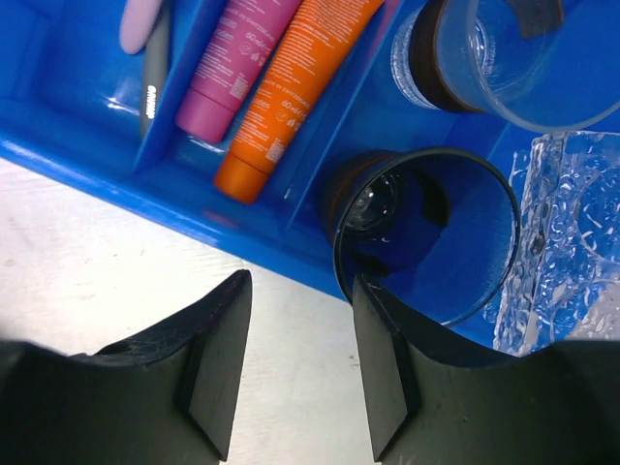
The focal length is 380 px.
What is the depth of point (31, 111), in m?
0.201
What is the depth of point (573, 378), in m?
0.032
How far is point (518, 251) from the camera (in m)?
0.165
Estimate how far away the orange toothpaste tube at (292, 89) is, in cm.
21.3
